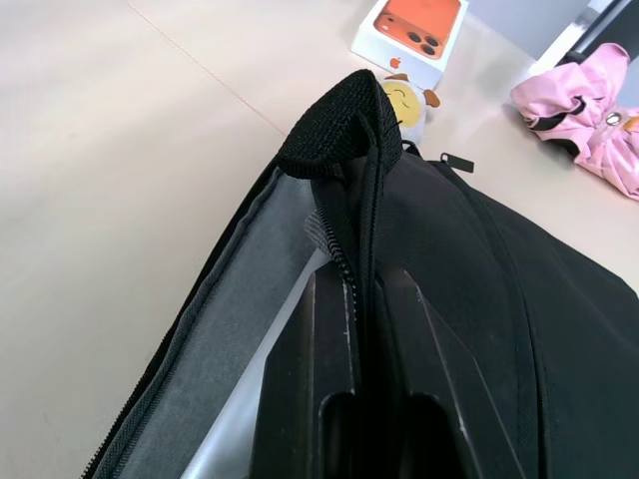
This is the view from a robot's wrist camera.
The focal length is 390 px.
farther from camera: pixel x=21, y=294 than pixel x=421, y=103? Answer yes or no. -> no
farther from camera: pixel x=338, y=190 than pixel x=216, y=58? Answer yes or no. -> no
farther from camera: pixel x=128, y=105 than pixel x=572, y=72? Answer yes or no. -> no
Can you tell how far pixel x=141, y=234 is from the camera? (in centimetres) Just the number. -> 20.7
